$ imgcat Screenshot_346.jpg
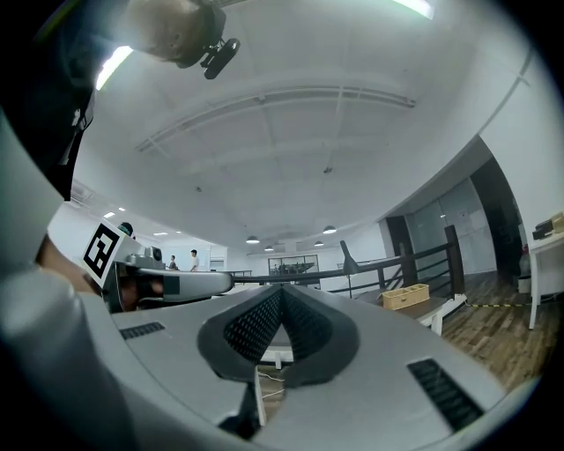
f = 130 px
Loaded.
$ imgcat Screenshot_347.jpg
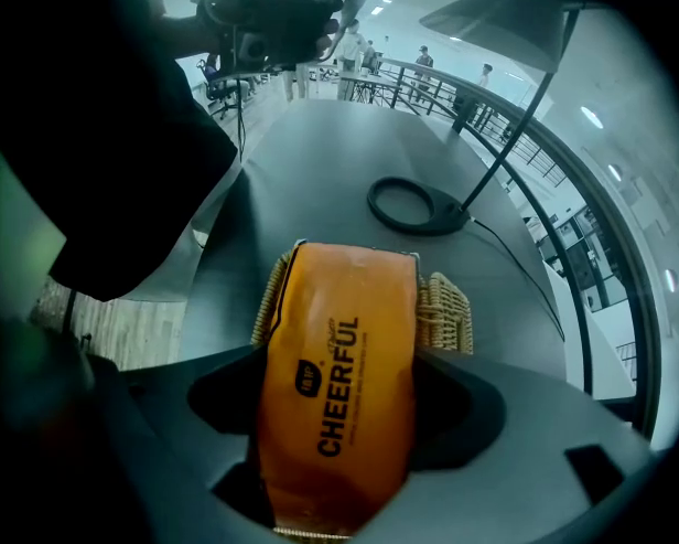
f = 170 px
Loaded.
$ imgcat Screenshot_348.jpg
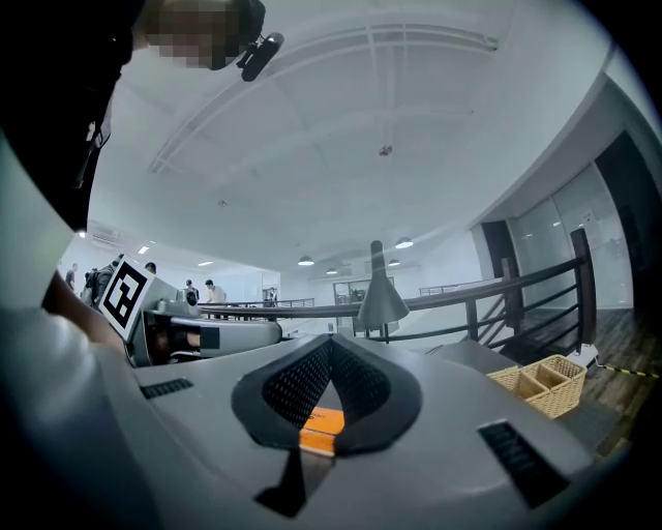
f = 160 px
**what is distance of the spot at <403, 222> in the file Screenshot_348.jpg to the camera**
Roughly 5.28 m.

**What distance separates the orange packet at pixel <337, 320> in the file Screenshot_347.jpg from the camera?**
It's about 0.09 m away.

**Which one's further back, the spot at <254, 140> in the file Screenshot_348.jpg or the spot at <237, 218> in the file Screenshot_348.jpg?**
The more distant is the spot at <237, 218> in the file Screenshot_348.jpg.

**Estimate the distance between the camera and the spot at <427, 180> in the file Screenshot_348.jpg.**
The depth is 3.38 m.

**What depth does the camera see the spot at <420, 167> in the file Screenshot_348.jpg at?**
I'd say 2.96 m.

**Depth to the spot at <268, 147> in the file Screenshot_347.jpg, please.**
About 0.36 m from the camera.

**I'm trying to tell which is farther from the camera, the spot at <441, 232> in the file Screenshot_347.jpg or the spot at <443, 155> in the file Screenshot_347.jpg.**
The spot at <443, 155> in the file Screenshot_347.jpg is further away.

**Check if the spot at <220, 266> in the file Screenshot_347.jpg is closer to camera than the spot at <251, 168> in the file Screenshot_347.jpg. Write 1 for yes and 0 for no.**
1

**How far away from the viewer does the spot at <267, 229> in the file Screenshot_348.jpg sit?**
It's about 5.01 m away.

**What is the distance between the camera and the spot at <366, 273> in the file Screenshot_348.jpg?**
Close to 7.11 m.

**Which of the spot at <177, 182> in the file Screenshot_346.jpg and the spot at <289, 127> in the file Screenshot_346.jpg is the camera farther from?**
Probably the spot at <177, 182> in the file Screenshot_346.jpg.

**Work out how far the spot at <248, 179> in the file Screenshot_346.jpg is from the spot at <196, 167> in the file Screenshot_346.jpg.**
Just about 1.48 m.

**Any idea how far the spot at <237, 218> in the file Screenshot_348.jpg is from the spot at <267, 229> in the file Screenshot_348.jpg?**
They're about 1.14 m apart.

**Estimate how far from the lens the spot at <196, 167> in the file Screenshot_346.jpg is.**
About 3.07 m from the camera.

